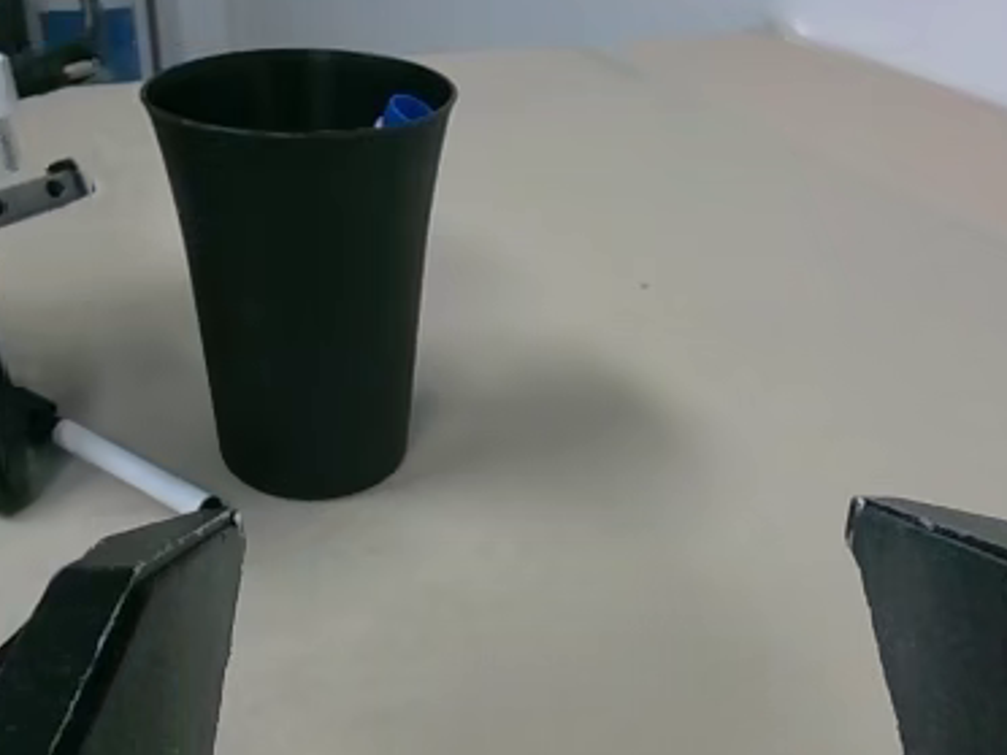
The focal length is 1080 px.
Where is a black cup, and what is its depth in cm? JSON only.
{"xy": [339, 242], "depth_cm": 25.0}
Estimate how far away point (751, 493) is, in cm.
30.9
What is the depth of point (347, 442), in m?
0.29
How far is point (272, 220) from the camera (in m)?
0.24
